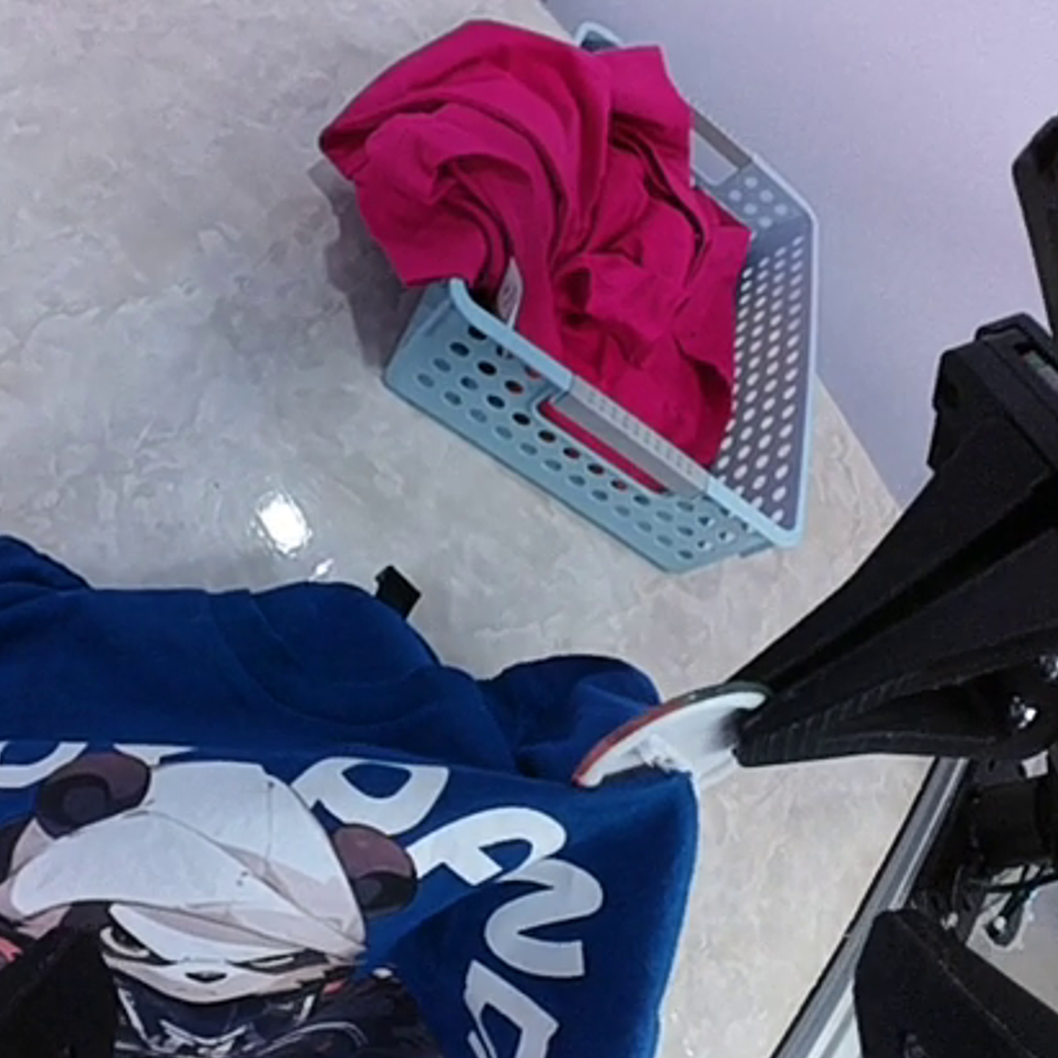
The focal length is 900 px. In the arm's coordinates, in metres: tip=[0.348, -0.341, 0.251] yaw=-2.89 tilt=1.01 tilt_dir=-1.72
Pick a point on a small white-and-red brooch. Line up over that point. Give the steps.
Small white-and-red brooch: pixel (670, 737)
Spot straight below the gripper: (109, 924)
Error right in the picture ≈ 0.057 m
Error up in the picture ≈ 0.040 m
Picture right, in the arm's axes = (cos(yaw), sin(yaw)) = (cos(-2.89), sin(-2.89)) = (-0.969, -0.249)
Picture up, in the arm's axes = (-sin(yaw), cos(yaw)) = (0.249, -0.969)
Move = error right × picture right + error up × picture up = 0.057 × (-0.969, -0.249) + 0.040 × (0.249, -0.969) = (-0.045, -0.053) m
Target = tip + move = (0.348, -0.341) + (-0.045, -0.053) = (0.303, -0.394) m
Length of the move = √((-0.045)² + (-0.053)²) = 0.070 m
Already lined up (within 0.02 m)? 0.070 ≥ 0.02, so no
